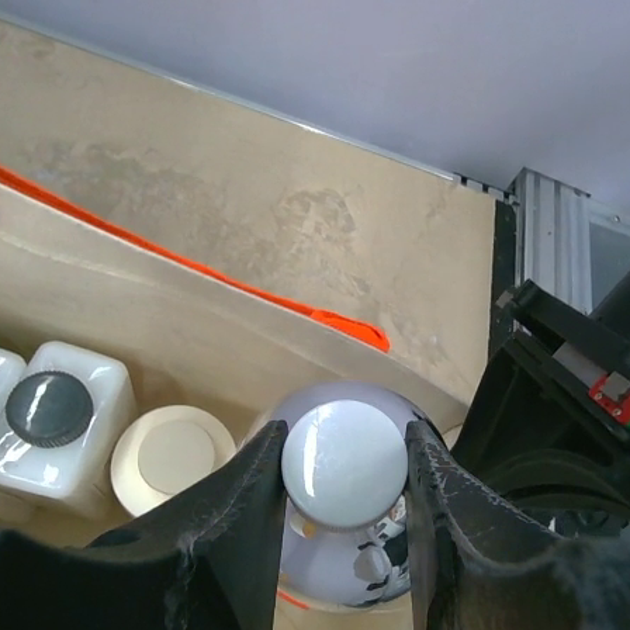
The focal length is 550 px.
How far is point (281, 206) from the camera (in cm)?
55.2
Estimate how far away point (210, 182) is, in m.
0.534
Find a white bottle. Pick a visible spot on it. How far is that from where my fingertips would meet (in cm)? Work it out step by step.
Where the fingertips would meet: pixel (349, 434), depth: about 14.8 cm
White bottle: pixel (71, 407), depth: about 25.8 cm
Ahead = object depth - fingertip depth = 25.8 - 14.8 = 11.0 cm
Right of the fingertips: about -13.8 cm
Down from the fingertips: about 0.6 cm
Distance = sqrt(ahead^2 + right^2 + down^2) = sqrt(11.0^2 + (-13.8)^2 + 0.6^2) = 17.7 cm
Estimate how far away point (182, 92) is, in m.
0.565
